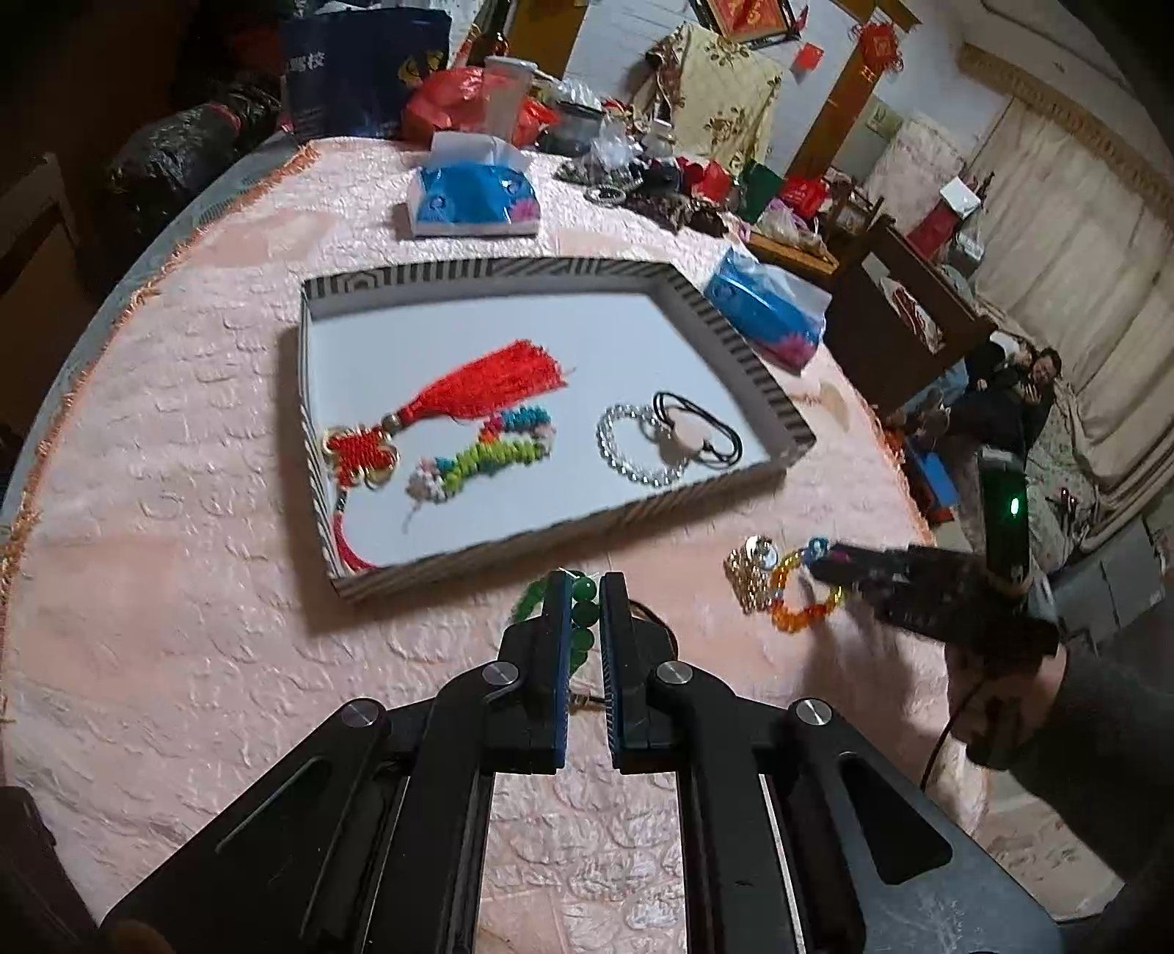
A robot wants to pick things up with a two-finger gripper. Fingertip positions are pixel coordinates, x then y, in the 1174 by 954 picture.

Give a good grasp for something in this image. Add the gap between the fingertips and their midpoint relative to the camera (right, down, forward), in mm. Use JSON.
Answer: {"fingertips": [[671, 473], [691, 415]], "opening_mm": 62, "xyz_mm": [71, -27, 310]}

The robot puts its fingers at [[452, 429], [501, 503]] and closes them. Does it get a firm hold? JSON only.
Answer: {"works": true}

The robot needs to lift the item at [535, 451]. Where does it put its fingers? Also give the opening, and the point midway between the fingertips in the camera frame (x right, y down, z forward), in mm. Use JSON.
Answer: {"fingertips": [[451, 428], [503, 505]], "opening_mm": 59, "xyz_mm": [-60, -9, 253]}

